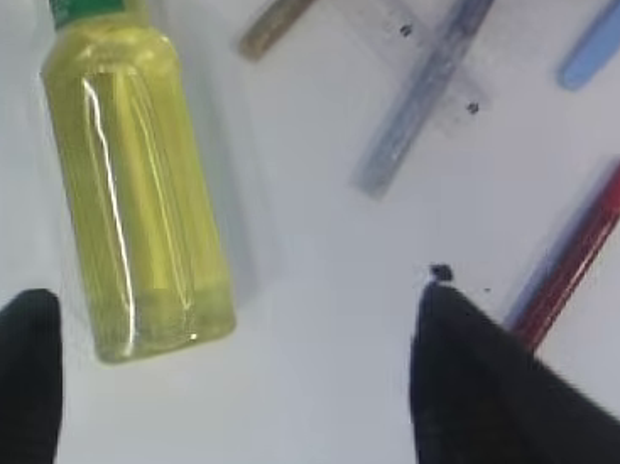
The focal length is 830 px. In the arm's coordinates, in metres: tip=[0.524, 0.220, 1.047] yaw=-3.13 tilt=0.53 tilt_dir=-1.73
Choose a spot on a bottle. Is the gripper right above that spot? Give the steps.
Bottle: pixel (149, 247)
Spot straight below the gripper: (178, 285)
Offset right in the picture ~ -0.012 m
Offset up in the picture ~ 0.015 m
Picture right, in the arm's axes = (cos(yaw), sin(yaw)) = (cos(-3.13), sin(-3.13)) = (-1.000, -0.012)
Picture up, in the arm's axes = (-sin(yaw), cos(yaw)) = (0.012, -1.000)
Move = offset right * picture right + offset up * picture up = -0.012 * (-1.000, -0.012) + 0.015 * (0.012, -1.000) = (0.012, -0.015) m
Target = tip + move = (0.524, 0.220) + (0.012, -0.015) = (0.536, 0.205) m
Distance to move = sqrt(0.012**2 + (-0.015)**2) = 0.019 m
Lined up (within 0.02 m)? 0.019 < 0.02, so yes
